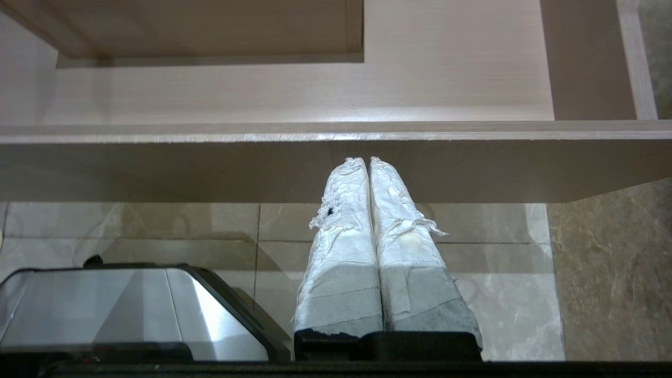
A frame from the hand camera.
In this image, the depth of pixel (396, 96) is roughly 43.6 centimeters.
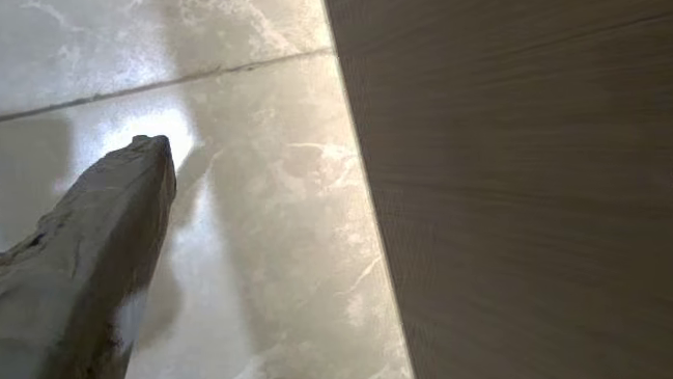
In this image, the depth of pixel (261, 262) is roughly 56.8 centimeters.
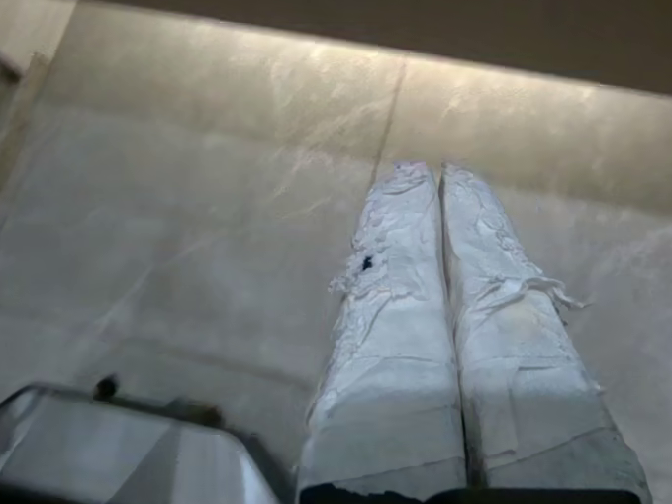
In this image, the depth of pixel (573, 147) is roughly 86.2 centimeters.
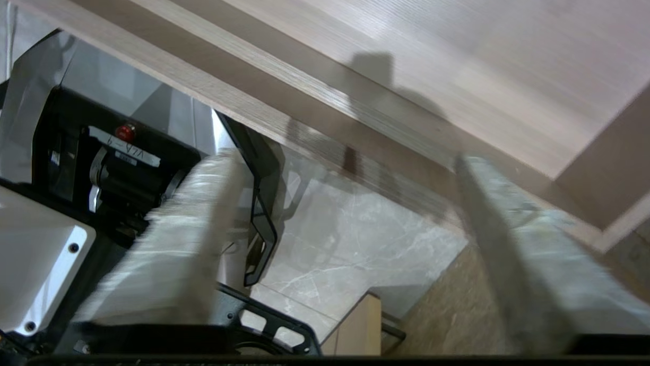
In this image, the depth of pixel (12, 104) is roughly 53.3 centimeters.
